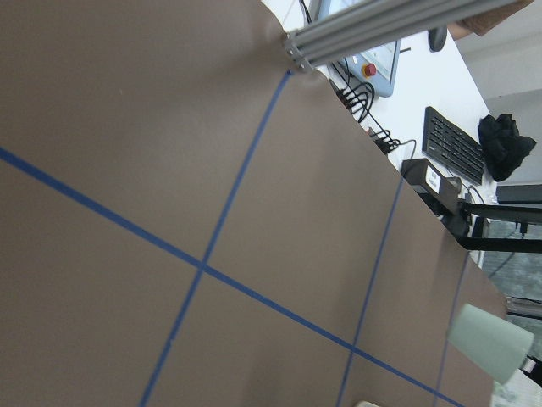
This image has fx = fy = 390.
Q1. How far from the camera would you say the surface at [85, 341] is?
(A) 166 millimeters (B) 267 millimeters (C) 427 millimeters (D) 685 millimeters
A1. (C)

Q2. Estimate the depth separation of the surface at [285, 338] relative to the surface at [14, 348].
(A) 217 millimeters (B) 390 millimeters
A2. (A)

Q3. Is the surface at [121, 332] nearer to the point the photo was taken from than the surface at [343, 354]?
(A) Yes (B) No
A3. (A)

